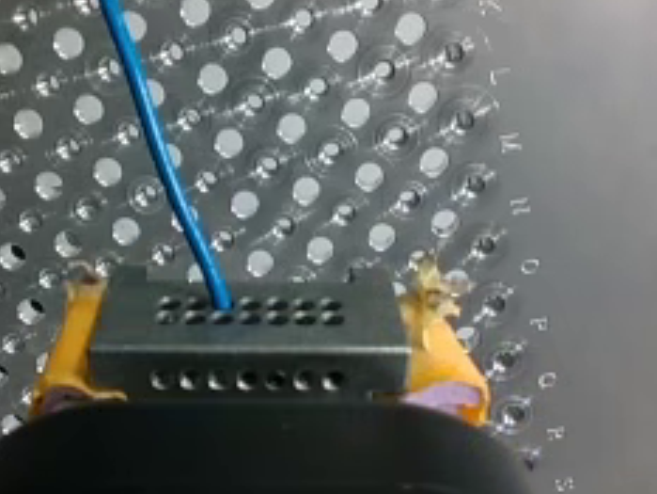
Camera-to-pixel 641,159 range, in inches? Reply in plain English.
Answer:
From the viewpoint of this photo, pixel 641,159 is 10.5 inches away.
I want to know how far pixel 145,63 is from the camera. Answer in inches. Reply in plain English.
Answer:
The distance between the camera and pixel 145,63 comes out to 10.0 inches.
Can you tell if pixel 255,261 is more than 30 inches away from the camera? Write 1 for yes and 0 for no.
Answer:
0
